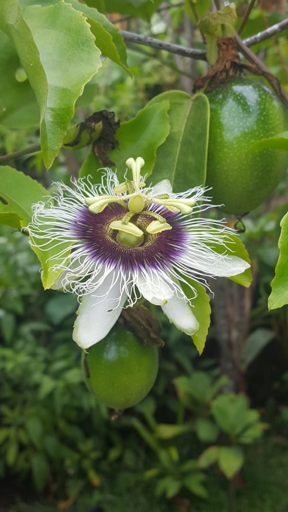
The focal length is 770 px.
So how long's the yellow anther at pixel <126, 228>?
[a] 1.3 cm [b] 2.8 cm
a
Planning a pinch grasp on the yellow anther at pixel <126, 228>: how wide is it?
0.4 cm
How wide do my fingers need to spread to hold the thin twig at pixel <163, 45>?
0.3 cm
